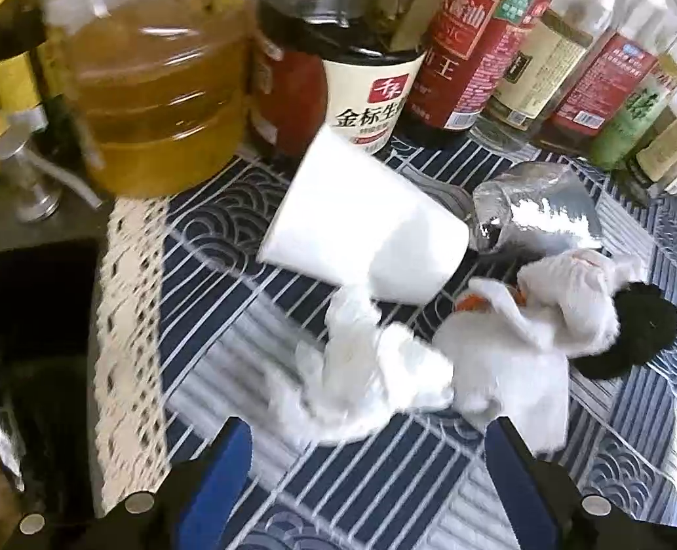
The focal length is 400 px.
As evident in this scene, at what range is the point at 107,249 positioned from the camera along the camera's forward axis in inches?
8.35

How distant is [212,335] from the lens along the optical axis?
0.200m

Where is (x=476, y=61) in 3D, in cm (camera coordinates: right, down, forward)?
(8.2, -13.5, 21.7)

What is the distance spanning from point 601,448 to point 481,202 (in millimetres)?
179

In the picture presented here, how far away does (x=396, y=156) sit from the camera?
283 millimetres

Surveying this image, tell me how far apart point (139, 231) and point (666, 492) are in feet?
1.338

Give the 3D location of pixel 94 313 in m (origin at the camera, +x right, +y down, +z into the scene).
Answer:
(-0.134, 0.017, 0.193)

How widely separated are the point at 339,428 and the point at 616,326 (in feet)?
0.472

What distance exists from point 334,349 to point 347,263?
4.4 centimetres

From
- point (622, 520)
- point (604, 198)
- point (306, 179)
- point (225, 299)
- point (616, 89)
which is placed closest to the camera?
point (622, 520)

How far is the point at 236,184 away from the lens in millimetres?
246

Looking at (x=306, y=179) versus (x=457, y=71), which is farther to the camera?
(x=457, y=71)

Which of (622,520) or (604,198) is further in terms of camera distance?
(604,198)

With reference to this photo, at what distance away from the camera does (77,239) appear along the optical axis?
0.700ft

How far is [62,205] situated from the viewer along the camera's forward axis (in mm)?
222

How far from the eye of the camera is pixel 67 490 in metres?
0.148

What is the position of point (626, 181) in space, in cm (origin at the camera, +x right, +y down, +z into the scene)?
(28.7, -10.5, 32.8)

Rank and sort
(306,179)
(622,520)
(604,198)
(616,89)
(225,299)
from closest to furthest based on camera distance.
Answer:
(622,520) < (306,179) < (225,299) < (616,89) < (604,198)

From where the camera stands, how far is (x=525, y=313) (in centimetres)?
17.1

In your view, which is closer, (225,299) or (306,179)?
(306,179)

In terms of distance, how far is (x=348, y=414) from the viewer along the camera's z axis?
0.153 m

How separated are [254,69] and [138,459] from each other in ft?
0.706
